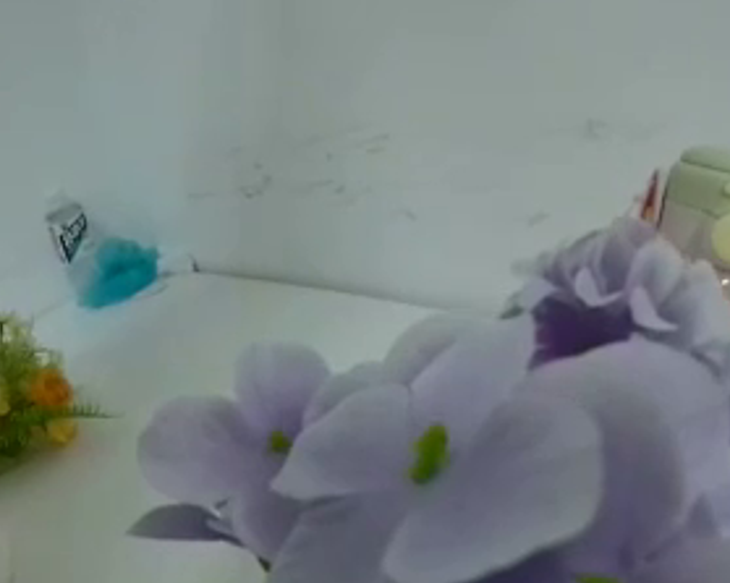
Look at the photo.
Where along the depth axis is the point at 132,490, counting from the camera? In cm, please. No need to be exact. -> 24 centimetres
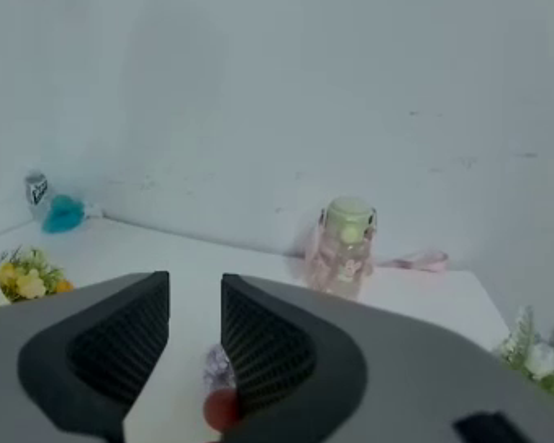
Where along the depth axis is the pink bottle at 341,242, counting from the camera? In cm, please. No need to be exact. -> 38 centimetres
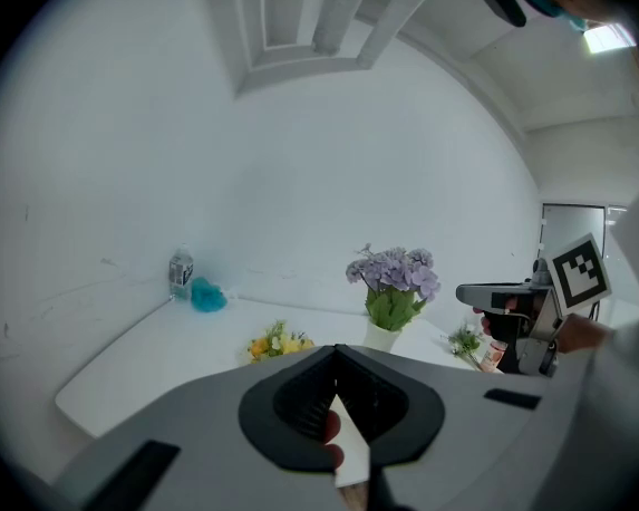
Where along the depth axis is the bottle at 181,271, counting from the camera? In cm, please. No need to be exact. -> 45 centimetres
